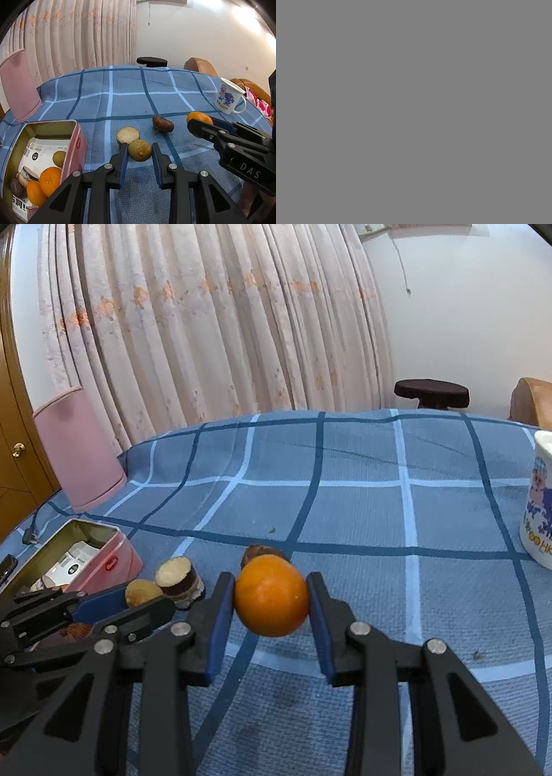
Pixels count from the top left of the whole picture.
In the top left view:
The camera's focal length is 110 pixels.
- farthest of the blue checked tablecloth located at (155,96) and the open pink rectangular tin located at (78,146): blue checked tablecloth
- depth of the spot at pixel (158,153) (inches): 3.8
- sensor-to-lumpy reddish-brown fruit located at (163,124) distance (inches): 6.9
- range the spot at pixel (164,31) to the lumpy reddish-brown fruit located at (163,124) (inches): 99.9
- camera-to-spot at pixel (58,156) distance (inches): 4.5
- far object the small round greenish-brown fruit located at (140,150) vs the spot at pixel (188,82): spot at pixel (188,82)
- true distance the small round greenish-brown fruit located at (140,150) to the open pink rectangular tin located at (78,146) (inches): 3.5
